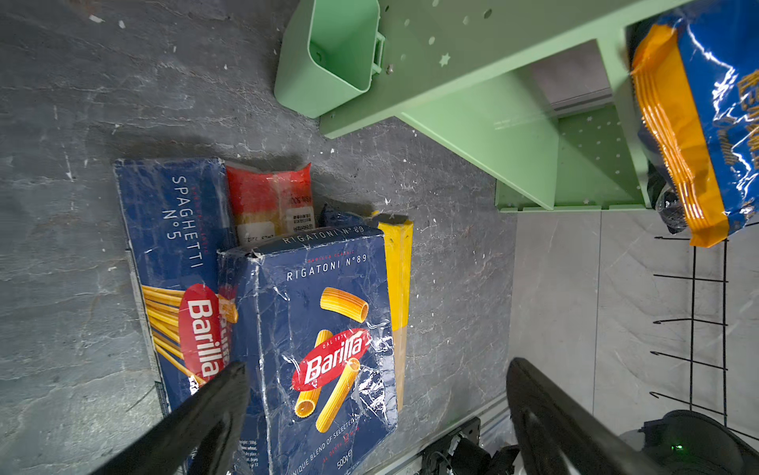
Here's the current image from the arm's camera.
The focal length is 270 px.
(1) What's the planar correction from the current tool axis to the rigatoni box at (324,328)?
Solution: 4.6 cm left, 9.1 cm down.
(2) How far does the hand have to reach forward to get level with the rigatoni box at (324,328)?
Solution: 10.8 cm.
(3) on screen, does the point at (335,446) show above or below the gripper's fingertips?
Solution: Below.
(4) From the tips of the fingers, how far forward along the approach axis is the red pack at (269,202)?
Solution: 18.0 cm.
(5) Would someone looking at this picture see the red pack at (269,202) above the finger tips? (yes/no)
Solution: Yes.
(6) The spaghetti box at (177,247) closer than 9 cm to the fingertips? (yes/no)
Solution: No.
